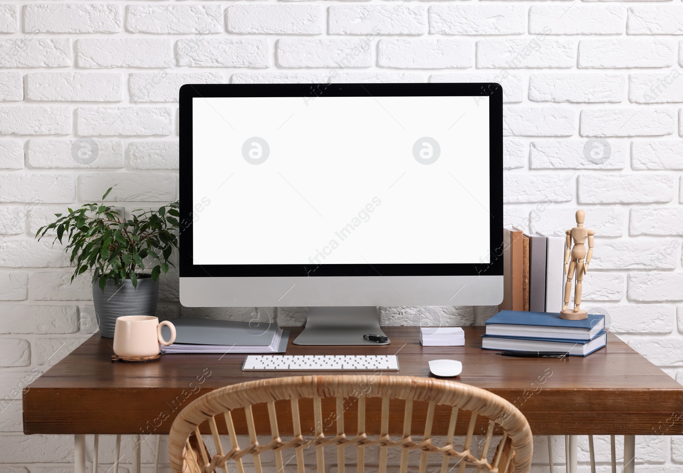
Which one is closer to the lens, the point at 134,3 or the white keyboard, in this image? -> white keyboard
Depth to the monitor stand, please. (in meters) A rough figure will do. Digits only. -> 1.5
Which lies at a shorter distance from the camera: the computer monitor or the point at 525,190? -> computer monitor
